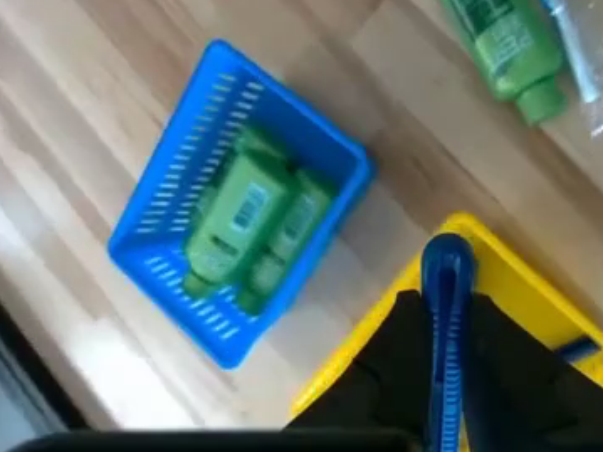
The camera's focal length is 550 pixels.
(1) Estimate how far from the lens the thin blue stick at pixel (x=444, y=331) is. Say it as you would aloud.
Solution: Nine centimetres
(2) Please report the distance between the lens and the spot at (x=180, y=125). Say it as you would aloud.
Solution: Thirty-three centimetres
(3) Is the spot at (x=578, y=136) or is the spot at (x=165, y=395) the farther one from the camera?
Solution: The spot at (x=165, y=395)
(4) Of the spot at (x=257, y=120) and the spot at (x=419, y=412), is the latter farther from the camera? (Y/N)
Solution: N
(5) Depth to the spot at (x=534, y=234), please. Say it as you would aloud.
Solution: Twenty-nine centimetres
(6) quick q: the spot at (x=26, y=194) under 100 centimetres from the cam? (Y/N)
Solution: Y
